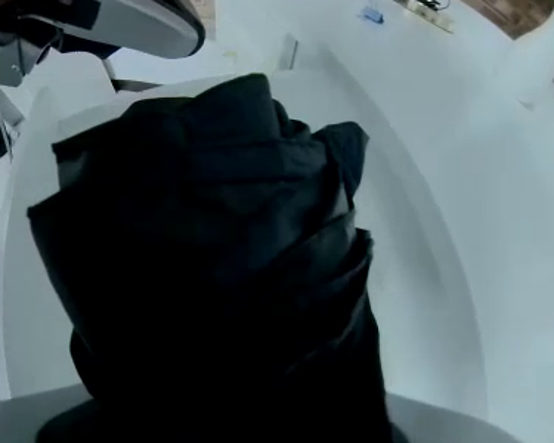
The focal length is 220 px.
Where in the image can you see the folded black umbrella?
[211,291]

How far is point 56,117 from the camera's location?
159 millimetres

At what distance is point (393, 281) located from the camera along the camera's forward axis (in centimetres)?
19.1

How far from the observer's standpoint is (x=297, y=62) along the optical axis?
227 mm

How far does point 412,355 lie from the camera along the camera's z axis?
0.169 meters

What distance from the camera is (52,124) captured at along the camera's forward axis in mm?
150

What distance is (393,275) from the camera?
19.1 cm

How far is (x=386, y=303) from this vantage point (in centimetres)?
19.4

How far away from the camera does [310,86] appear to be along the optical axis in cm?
22.9
